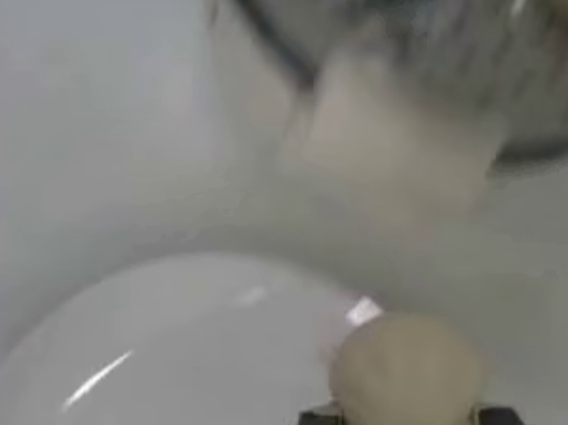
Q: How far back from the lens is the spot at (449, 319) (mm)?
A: 471 mm or so.
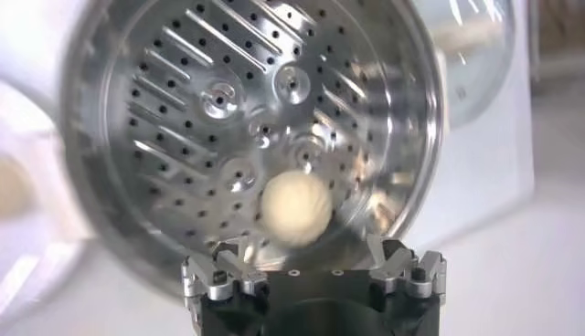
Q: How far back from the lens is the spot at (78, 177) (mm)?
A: 197 mm or so.
